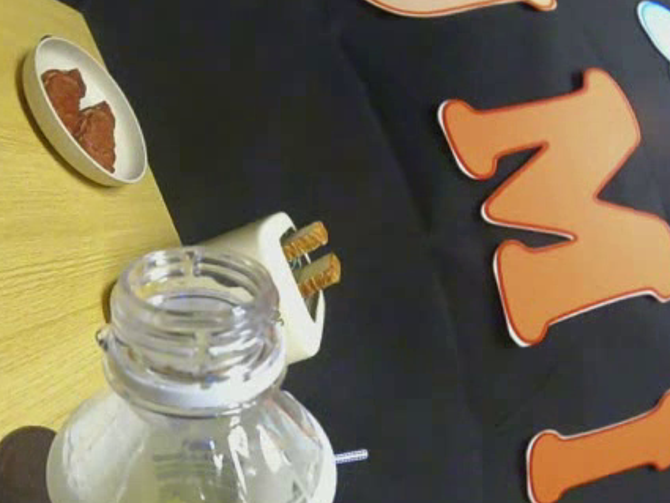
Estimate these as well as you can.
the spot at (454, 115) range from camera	632 mm.
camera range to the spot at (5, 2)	467 mm.
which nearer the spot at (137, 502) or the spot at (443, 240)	The spot at (137, 502).
